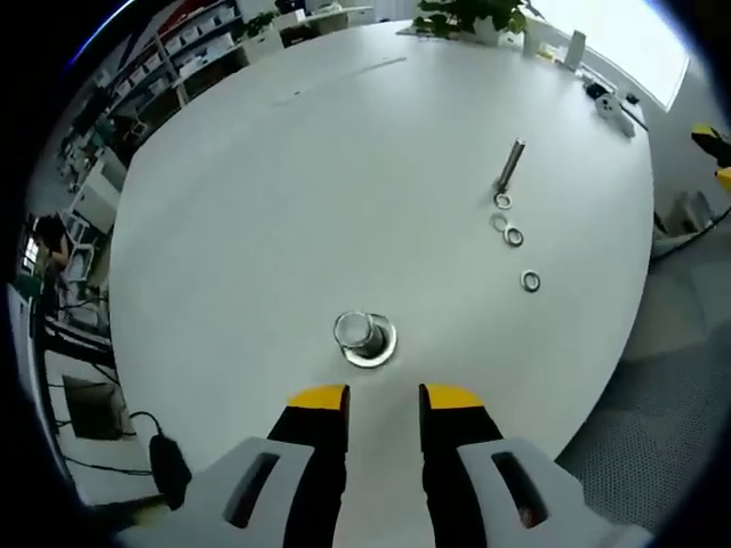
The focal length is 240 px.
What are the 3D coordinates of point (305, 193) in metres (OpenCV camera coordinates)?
(-0.075, -0.084, 0.219)

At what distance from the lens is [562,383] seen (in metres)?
0.14

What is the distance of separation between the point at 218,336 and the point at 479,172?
11.51 inches

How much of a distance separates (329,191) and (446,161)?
0.400 feet

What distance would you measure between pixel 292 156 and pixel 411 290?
207mm

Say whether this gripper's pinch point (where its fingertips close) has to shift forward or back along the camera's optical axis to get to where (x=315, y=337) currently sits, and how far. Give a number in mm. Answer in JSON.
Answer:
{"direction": "forward", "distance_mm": 46}

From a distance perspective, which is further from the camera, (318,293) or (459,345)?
(318,293)

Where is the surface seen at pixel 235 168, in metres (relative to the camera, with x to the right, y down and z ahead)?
(-0.190, -0.144, 0.250)

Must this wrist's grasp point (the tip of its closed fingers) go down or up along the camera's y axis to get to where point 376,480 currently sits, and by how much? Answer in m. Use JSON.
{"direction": "down", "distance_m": 0.094}

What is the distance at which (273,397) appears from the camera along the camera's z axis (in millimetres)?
155

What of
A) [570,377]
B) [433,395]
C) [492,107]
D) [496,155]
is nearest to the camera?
[433,395]

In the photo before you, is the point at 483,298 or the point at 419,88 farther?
the point at 419,88

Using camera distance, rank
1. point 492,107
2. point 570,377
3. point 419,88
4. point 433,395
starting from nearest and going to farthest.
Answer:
point 433,395 → point 570,377 → point 492,107 → point 419,88

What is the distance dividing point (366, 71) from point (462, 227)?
1.275ft

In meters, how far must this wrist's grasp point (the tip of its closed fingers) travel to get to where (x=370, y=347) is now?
0.01

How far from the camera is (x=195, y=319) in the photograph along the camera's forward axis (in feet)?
0.59

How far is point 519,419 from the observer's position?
0.14 meters

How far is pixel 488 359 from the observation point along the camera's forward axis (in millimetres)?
155

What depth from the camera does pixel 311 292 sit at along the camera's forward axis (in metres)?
0.18

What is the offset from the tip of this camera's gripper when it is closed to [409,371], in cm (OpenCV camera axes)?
(2.2, 1.3, 3.3)

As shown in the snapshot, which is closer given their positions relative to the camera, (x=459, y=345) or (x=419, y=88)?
(x=459, y=345)

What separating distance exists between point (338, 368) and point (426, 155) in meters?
0.22

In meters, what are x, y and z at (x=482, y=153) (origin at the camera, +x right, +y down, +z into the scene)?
(0.112, -0.139, 0.226)

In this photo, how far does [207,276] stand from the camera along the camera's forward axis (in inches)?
7.70

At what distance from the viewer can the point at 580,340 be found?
150 mm

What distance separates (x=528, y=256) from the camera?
180 mm

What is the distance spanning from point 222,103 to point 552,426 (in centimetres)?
79.3
